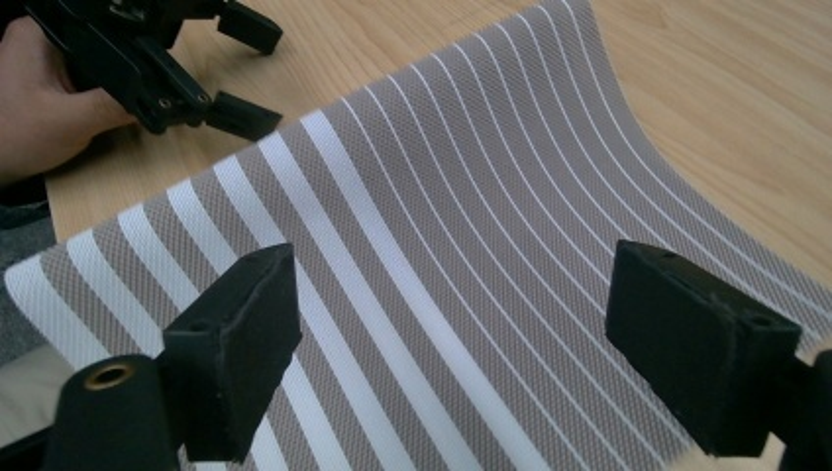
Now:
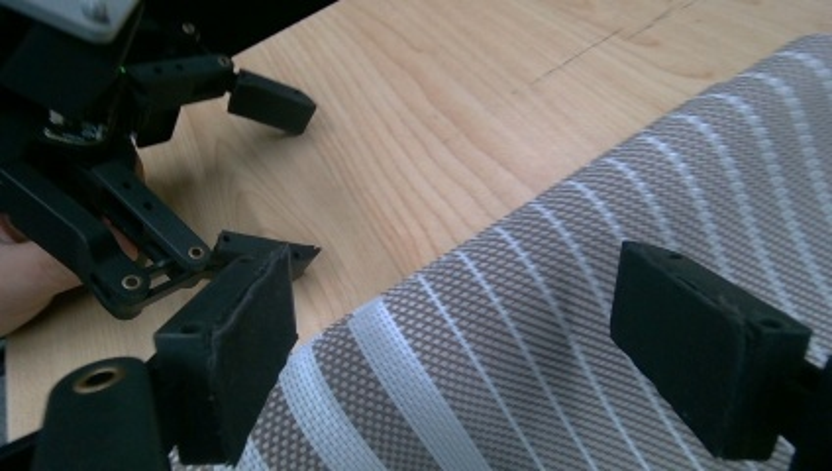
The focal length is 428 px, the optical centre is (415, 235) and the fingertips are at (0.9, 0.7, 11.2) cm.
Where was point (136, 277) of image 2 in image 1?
[167, 101]
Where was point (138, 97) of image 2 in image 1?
[160, 4]
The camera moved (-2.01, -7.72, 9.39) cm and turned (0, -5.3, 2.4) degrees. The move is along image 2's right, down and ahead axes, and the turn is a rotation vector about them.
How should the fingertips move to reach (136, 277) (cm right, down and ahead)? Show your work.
Match in image 1: (167, 101)
Lens distortion: small
Without the rotation = (167, 101) rotated by (0, 5.3, -2.4) degrees = (212, 117)
Shift in y = 117 − 277 = -160 px
Pixels from centre = 117 − 235 = -118 px
Depth = (focal length × move down − pixels from centre × move ahead) / shift = (428 × (-7.72) − (-118) × 9.39) / (-160) = (-3304.16 − (-1108.02)) / (-160) = -2196.14 / (-160) = 13.7 cm
Right of the camera = (x − centre x) × depth / focal length = (136 − 415) × 13.7 / 428 = -8.9 cm
Down from the camera = (y − centre y) × depth / focal length = (277 − 235) × 13.7 / 428 = 1.3 cm
From the fingertips = (right, down, depth) − fingertips = (-8.9, 1.3, 13.7) − (0.9, 0.7, 11.2) = (-9.8, 0.6, 2.5) cm
Between the fingers? no
